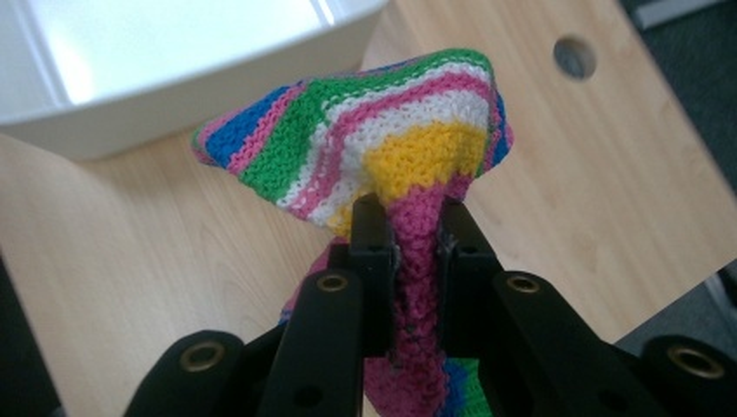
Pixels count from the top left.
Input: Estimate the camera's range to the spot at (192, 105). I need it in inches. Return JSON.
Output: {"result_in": 9.8}
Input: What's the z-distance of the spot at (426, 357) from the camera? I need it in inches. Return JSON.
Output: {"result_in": 3.5}
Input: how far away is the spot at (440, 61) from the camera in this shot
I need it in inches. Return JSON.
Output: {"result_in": 4.1}
